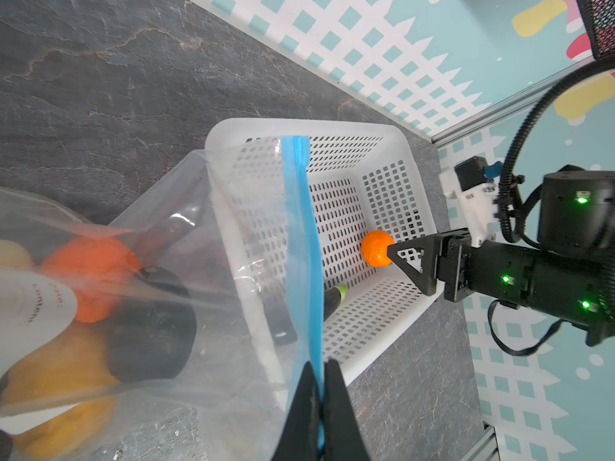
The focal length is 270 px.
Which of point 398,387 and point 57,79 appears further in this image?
point 398,387

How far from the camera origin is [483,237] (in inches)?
11.26

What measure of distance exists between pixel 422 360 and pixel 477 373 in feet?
0.919

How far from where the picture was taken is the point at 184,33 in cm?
34.9

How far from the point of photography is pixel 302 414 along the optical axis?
70mm

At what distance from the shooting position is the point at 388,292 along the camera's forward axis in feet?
1.409

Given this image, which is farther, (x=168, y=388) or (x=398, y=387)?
(x=398, y=387)

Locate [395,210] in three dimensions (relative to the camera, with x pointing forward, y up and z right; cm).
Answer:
(47.5, 3.5, 16.1)

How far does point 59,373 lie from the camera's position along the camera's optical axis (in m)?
0.208

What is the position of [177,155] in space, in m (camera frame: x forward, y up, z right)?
(0.317, 0.082, -0.151)

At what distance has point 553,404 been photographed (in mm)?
562

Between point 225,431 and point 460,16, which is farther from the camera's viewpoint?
point 460,16

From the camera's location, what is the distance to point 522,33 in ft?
1.587

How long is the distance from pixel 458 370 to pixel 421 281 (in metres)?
0.436

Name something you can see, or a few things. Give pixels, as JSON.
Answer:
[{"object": "blue zipper", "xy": [304, 242]}]

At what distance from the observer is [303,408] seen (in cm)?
7.2

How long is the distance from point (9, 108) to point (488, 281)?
0.472 m

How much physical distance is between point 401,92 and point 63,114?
0.613 metres
